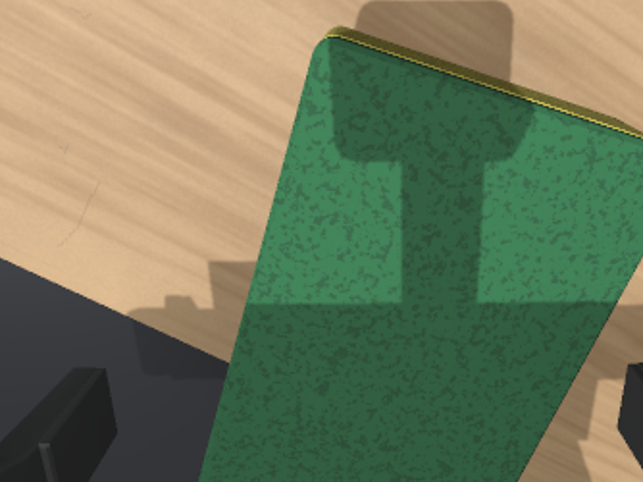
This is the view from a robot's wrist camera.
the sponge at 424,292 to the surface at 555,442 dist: 9 cm.
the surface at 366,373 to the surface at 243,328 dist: 3 cm.
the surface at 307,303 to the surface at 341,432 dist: 3 cm.
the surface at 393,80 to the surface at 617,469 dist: 14 cm.
